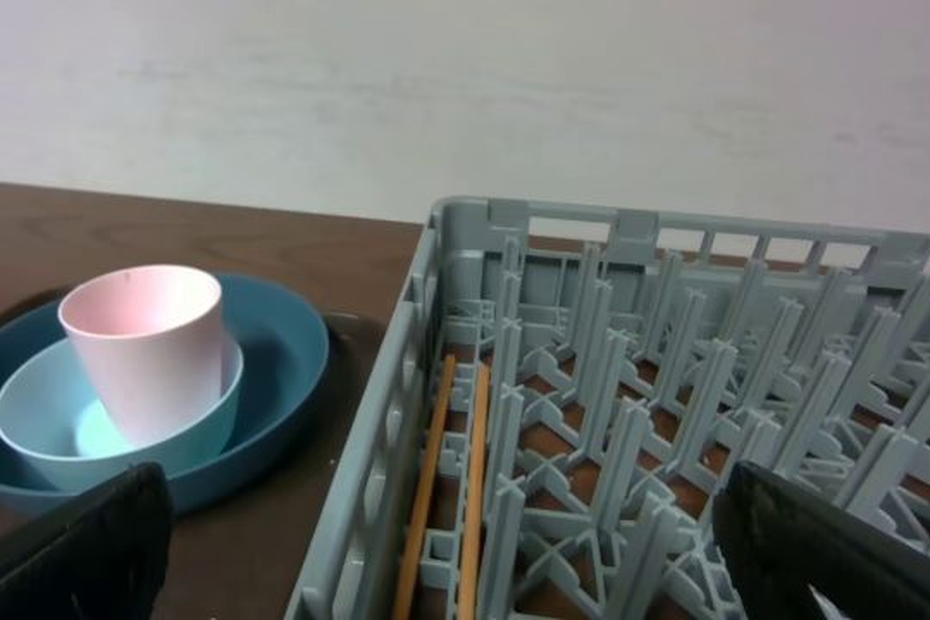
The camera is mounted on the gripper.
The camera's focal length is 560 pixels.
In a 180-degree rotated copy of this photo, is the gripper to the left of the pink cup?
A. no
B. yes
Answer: B. yes
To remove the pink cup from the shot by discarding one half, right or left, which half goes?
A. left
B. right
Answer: A. left
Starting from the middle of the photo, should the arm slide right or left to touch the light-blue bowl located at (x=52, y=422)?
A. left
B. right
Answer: A. left
